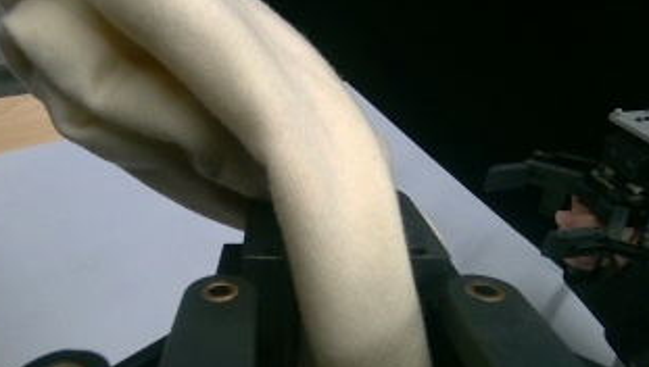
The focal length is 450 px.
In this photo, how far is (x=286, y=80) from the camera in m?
0.08

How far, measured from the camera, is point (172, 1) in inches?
2.85

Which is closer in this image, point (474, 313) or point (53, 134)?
point (474, 313)

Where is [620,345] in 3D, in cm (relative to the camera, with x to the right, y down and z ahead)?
(26.6, 14.6, 43.0)

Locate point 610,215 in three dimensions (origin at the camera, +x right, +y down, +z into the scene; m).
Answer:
(0.225, 0.026, 0.379)

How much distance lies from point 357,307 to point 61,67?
2.74 inches

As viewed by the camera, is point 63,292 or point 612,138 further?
point 612,138

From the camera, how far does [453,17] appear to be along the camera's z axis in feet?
3.90

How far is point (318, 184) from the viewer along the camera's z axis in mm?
72

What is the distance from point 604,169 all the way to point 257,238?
412 mm

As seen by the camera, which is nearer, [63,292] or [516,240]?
[63,292]

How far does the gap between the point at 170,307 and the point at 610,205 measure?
0.36m

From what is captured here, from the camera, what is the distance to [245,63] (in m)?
0.07

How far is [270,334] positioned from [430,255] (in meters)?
0.03

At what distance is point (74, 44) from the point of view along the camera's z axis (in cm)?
8.2

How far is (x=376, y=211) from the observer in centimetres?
7.5

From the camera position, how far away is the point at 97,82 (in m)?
0.08
